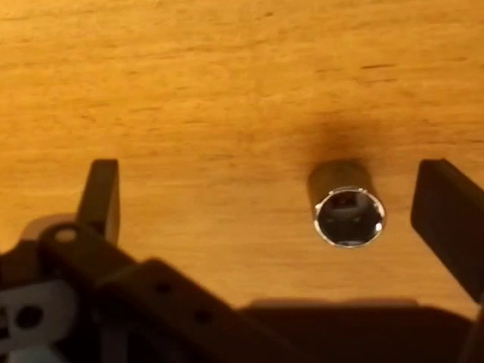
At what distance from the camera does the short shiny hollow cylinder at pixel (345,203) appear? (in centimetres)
21.3cm

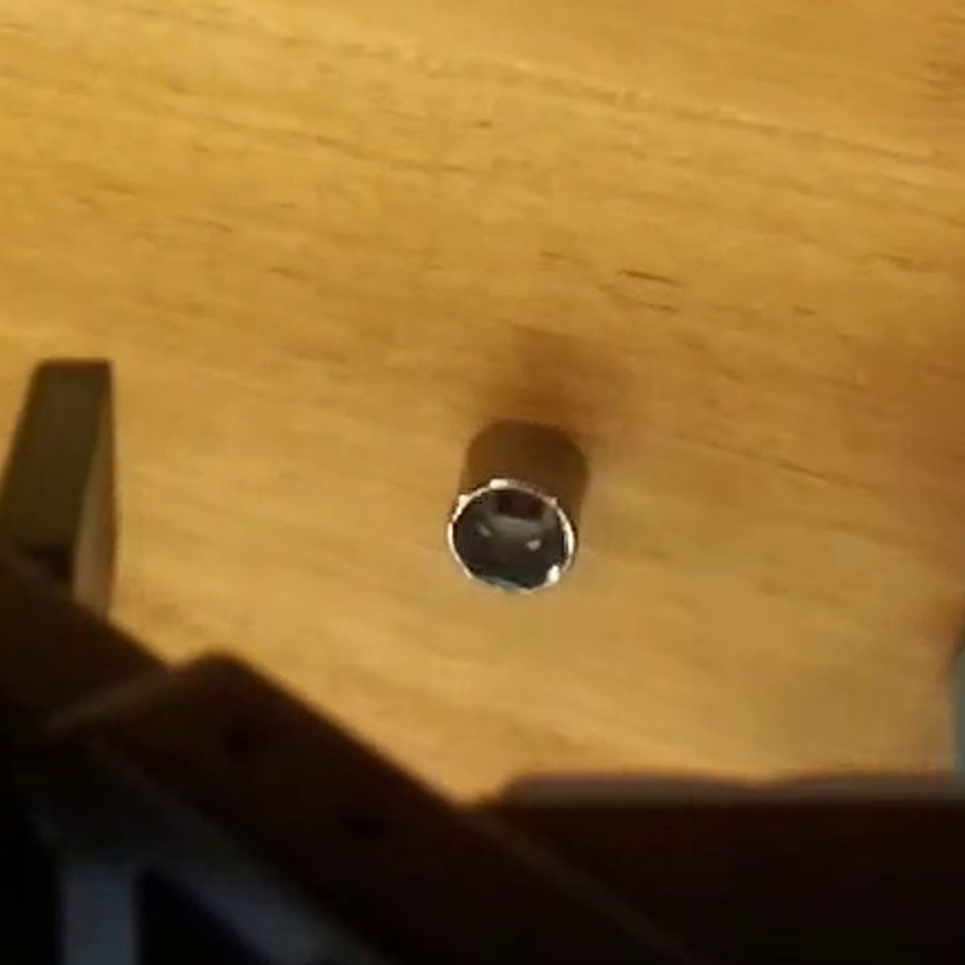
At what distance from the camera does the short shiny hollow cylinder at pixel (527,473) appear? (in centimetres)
34.1cm

